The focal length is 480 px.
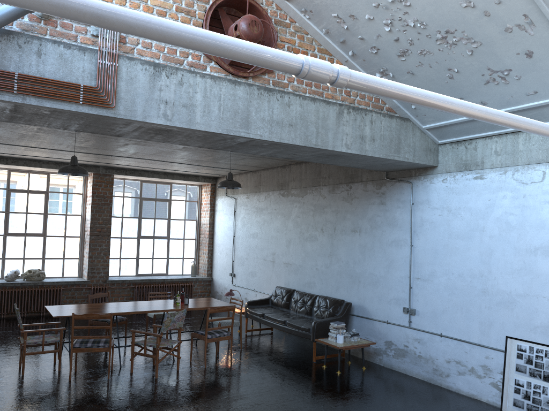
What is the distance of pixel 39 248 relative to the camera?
1272 centimetres

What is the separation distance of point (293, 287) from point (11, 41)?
777 centimetres

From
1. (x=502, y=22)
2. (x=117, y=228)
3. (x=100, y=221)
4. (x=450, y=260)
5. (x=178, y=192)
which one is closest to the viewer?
(x=502, y=22)

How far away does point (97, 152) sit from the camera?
10.5 m

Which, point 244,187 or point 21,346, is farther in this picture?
point 244,187

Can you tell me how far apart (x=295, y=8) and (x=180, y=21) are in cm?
155

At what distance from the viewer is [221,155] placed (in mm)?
10246

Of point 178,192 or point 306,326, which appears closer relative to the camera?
point 306,326

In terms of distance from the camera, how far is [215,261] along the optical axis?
47.0 ft

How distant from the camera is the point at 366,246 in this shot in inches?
348

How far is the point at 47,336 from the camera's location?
7722mm

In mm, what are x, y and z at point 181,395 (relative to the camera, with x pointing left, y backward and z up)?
(1280, -6541, -2615)

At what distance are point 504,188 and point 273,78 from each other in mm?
3542

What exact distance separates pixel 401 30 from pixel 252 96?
1.94m

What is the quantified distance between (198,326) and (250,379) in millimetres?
4122

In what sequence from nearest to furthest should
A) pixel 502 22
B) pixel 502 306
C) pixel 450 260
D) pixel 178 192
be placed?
pixel 502 22, pixel 502 306, pixel 450 260, pixel 178 192

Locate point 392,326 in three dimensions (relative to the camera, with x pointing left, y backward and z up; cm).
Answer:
(-203, -821, -210)

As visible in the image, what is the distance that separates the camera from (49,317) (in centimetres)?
1164

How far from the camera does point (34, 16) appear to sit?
4.63 metres

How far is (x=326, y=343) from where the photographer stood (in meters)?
7.95

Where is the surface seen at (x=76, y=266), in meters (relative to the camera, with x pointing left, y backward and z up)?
(5.50, -13.20, -1.70)

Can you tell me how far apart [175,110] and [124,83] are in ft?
1.96

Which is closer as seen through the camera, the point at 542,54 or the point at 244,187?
the point at 542,54
